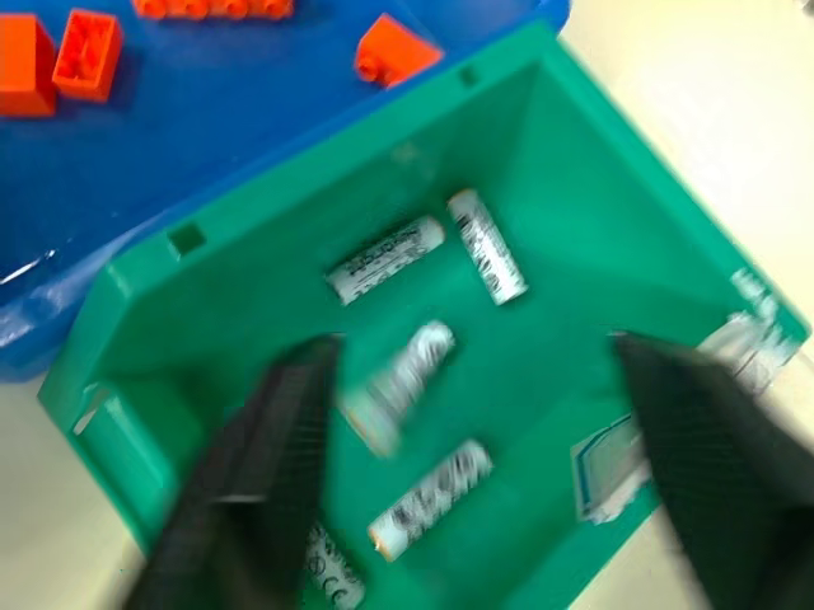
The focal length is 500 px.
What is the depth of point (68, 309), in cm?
11.4
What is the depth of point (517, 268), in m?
0.21
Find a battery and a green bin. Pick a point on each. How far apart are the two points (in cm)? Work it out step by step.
Battery: pixel (402, 524), depth ≈ 17.6 cm
Green bin: pixel (131, 361), depth ≈ 12.4 cm
Gap in the image plane ≈ 9.2 cm
Depth gap = 17.6 − 12.4 = 5.2 cm
Distance = √(gap in the image plane² + depth gap²) = √(9.2² + 5.2²) = 10.6 cm
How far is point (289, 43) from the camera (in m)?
0.22
